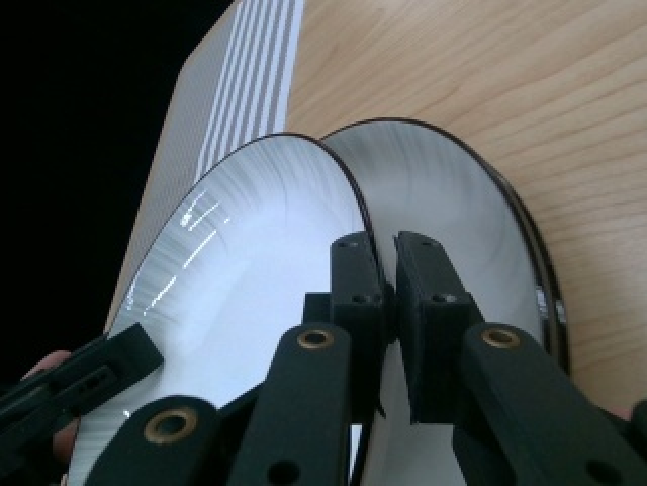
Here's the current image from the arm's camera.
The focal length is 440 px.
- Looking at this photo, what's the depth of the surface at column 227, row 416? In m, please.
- 0.064 metres
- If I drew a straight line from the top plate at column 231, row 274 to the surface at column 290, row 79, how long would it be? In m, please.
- 0.191 metres
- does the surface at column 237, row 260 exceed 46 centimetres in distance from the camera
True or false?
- False
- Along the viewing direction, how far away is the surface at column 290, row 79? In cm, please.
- 33.4 centimetres
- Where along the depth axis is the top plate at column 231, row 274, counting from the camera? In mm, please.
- 202 millimetres
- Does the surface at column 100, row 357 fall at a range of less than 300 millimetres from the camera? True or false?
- True
